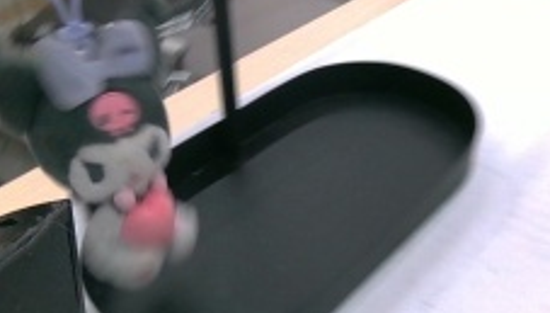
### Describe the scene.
A plush character with a dark hood and a pink skull emblem hangs at the left, holding a reddish-pink object. Beside it, a black tray with rounded ends and a thin upright post sits on a white surface. The image is somewhat blurry, and a light wood-coloured edge runs behind the tray.

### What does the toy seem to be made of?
It seems to be made of soft plush fabric.

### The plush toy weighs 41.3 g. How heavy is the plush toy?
41.3 g

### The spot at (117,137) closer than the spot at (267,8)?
yes

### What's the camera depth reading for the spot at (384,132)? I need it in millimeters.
about 405 millimeters

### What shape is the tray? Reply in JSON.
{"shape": "elongated oval with rounded ends"}

